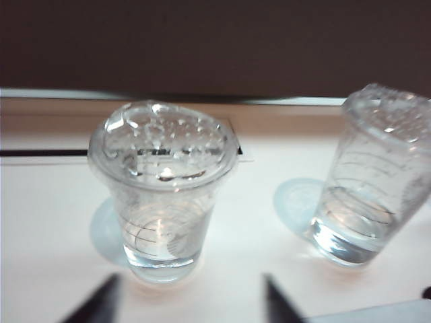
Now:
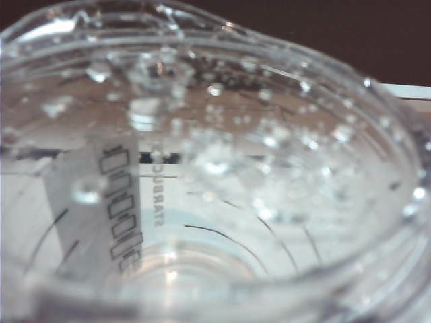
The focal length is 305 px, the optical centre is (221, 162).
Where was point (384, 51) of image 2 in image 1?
[297, 75]
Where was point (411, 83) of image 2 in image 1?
[319, 94]
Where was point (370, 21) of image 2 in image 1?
[285, 57]
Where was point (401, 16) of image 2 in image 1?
[305, 53]
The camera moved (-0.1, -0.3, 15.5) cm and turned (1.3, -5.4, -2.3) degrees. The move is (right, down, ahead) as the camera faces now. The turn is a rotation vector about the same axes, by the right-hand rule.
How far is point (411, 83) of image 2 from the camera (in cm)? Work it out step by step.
Match in image 1: (319, 94)
Lens distortion: small
With the camera's turn undone = (319, 94) rotated by (-1.3, 5.4, 2.3) degrees = (354, 104)
Parallax in x = 354 − 411 = -57 px
Pixels from centre = 354 − 221 = 133 px
Depth = (focal length × move right − pixels from centre × move ahead) ÷ parallax = (305 × (-0.1) − 133 × 15.5) ÷ (-57) = (-30.5 − 2061.5) ÷ (-57) = -2092 ÷ (-57) = 36.7 cm
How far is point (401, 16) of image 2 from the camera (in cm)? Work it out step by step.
Match in image 1: (305, 53)
Lens distortion: small
With the camera's turn undone = (305, 53) rotated by (-1.3, 5.4, 2.3) degrees = (340, 62)
Parallax in x = 340 − 401 = -61 px
Pixels from centre = 340 − 221 = 119 px
Depth = (focal length × move right − pixels from centre × move ahead) ÷ parallax = (305 × (-0.1) − 119 × 15.5) ÷ (-61) = (-30.5 − 1844.5) ÷ (-61) = -1875 ÷ (-61) = 30.7 cm
